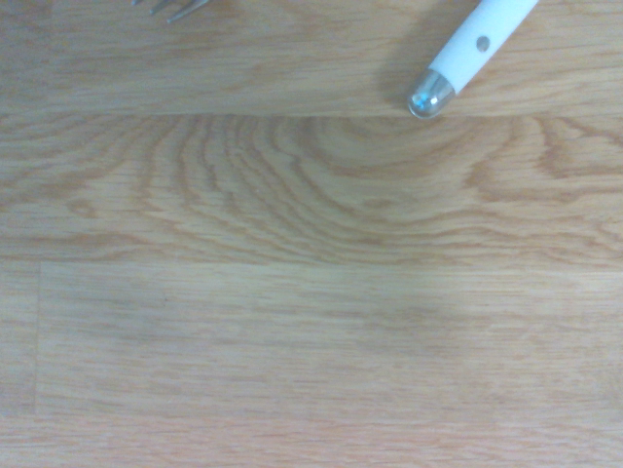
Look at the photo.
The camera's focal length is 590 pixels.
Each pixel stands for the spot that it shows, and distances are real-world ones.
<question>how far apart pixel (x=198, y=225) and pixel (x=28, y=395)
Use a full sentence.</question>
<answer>As the crow flies, pixel (x=198, y=225) to pixel (x=28, y=395) is 8.1 cm.</answer>
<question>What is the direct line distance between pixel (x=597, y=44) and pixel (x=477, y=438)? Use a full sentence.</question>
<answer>The distance separating pixel (x=597, y=44) and pixel (x=477, y=438) is roughly 13.9 cm.</answer>
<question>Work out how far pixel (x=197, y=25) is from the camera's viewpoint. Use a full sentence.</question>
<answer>In camera coordinates, pixel (x=197, y=25) has a depth of 20.7 cm.</answer>
